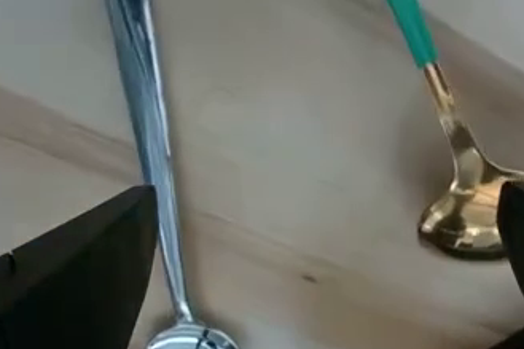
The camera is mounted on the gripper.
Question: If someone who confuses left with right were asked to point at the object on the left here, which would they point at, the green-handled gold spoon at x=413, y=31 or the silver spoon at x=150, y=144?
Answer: the green-handled gold spoon

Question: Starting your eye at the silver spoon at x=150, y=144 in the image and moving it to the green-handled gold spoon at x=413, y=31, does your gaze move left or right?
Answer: right

